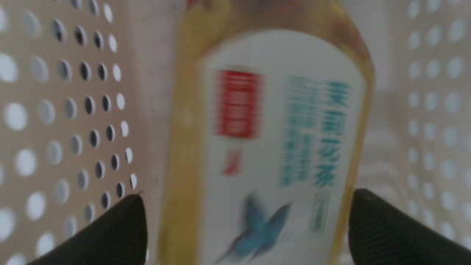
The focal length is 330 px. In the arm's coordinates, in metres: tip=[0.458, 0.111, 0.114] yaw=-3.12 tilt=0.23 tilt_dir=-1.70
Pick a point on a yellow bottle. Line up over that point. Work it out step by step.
Yellow bottle: pixel (268, 140)
Spot straight below the gripper: (246, 217)
Gap right in the image ≈ 0.010 m
Gap up in the image ≈ 0.028 m
Image right, in the arm's axes = (cos(yaw), sin(yaw)) = (cos(-3.12), sin(-3.12)) = (-1.000, -0.022)
Image up, in the arm's axes = (-sin(yaw), cos(yaw)) = (0.022, -1.000)
Move = gap right × image right + gap up × image up = 0.010 × (-1.000, -0.022) + 0.028 × (0.022, -1.000) = (-0.009, -0.028) m
Target = tip + move = (0.458, 0.111) + (-0.009, -0.028) = (0.449, 0.083) m
Length of the move = √((-0.009)² + (-0.028)²) = 0.029 m
Lined up to begin with (within 0.02 m)? 0.029 ≥ 0.02, so no
